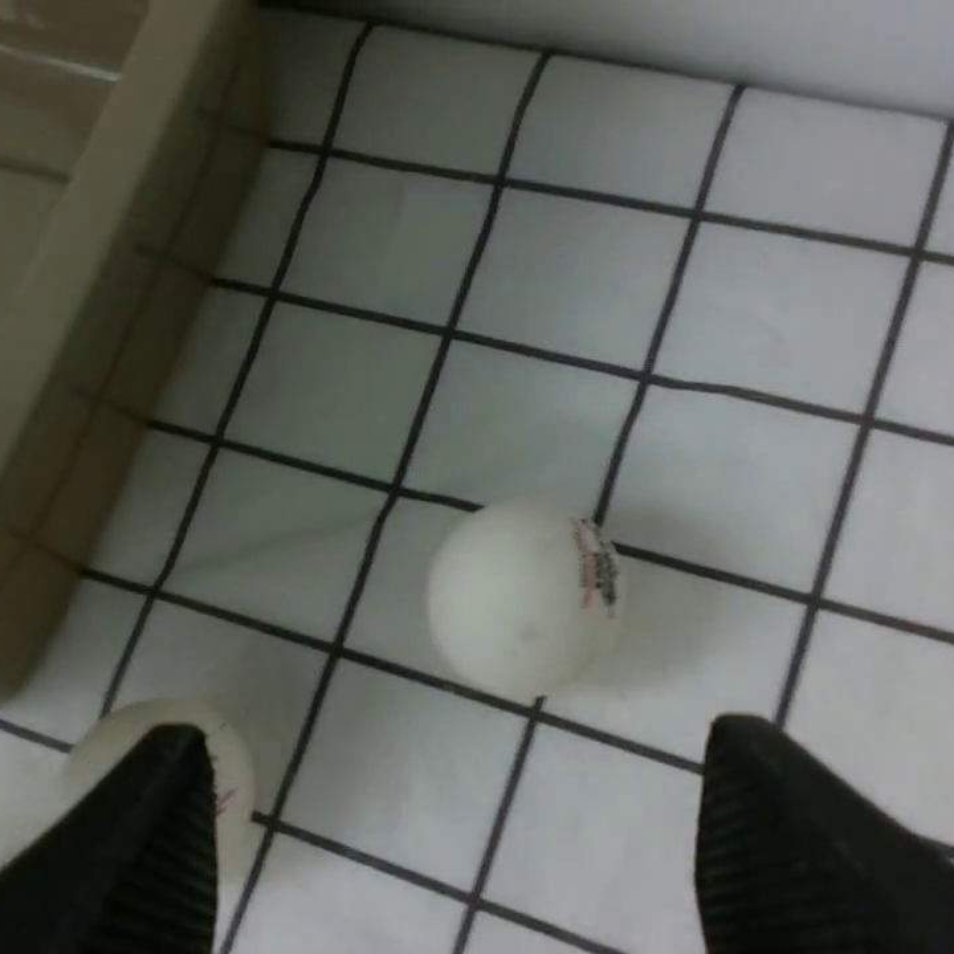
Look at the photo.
Operator: I'm about to grab the table tennis ball seen at (x=525, y=574). How wide is it?
Options: 3.8 centimeters | 2.1 centimeters
Robot: 3.8 centimeters
